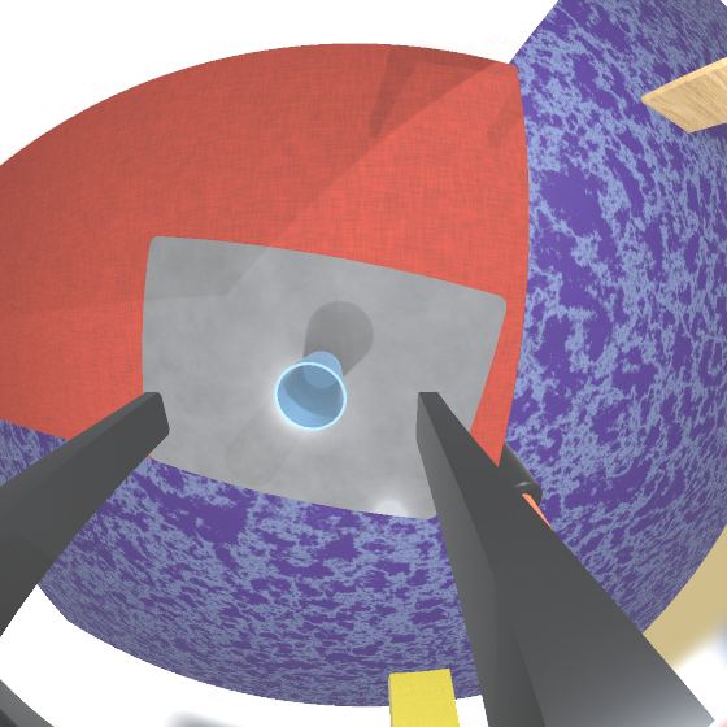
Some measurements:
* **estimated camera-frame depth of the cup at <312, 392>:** 0.396 metres
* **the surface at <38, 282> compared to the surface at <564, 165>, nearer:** the surface at <38, 282>
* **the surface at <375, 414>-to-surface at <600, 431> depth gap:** 0.797 metres
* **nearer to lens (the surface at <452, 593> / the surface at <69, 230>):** the surface at <69, 230>
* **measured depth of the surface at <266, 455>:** 0.444 metres
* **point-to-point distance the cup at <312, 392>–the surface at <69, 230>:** 0.506 metres
